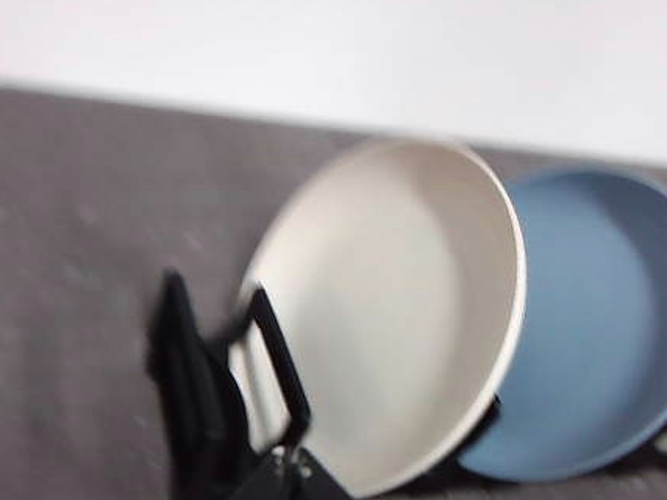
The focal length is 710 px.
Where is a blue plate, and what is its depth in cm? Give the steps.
Pixel: (620, 288)
Endpoints: (572, 475), (626, 176)
Size in pixels = sqrt((626 - 572)**2 + (475 - 176)**2) = 304 px
Physical size ~ 18.1 cm
Distance from the camera = focal length * physical size / size in pixels = 710 * 18.1 / 304 = 42.3 cm
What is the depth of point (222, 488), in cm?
38.7
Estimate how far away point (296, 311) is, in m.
0.465
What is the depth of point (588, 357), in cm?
42.6
